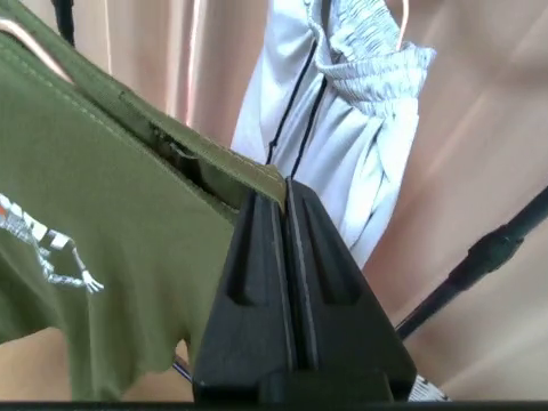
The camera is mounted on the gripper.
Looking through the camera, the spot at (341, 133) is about 32.9 cm away.
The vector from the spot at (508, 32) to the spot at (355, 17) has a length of 24.0 cm.
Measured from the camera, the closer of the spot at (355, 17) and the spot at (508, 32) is the spot at (355, 17).
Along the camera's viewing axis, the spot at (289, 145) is 45.3 cm out.
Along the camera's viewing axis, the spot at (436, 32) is 50.5 cm out.
